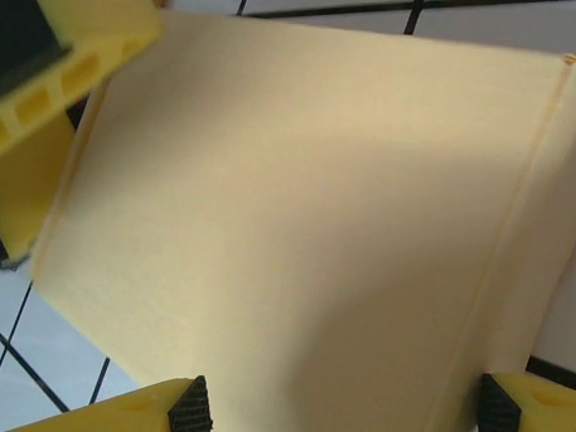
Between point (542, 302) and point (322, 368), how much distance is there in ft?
0.170

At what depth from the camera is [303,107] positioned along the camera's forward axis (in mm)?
123

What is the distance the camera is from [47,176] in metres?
0.182

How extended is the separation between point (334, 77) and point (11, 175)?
123mm

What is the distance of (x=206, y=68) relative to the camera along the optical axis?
0.148m

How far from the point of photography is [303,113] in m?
0.122

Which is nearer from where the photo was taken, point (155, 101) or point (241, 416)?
point (241, 416)

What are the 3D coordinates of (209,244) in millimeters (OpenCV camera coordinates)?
(-20, 8, 133)

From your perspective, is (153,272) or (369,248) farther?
(153,272)

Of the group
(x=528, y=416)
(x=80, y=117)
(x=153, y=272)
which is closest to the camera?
(x=528, y=416)

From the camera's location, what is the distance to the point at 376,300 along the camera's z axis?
9.9 centimetres

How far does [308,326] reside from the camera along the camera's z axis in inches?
4.27

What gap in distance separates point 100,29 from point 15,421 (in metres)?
0.245

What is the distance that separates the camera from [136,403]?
0.081m

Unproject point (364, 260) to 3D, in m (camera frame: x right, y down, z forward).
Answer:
(0.016, 0.009, 0.103)

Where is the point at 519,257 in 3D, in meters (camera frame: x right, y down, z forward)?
(0.042, 0.008, 0.087)

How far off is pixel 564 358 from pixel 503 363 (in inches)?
0.94

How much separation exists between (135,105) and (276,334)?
0.095 meters

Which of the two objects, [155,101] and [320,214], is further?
[155,101]

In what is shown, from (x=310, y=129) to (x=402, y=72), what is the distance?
0.026 m

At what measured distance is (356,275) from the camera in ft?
0.339

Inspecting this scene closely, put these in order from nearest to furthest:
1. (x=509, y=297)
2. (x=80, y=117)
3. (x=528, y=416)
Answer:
(x=528, y=416) → (x=509, y=297) → (x=80, y=117)

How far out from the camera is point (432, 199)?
96mm
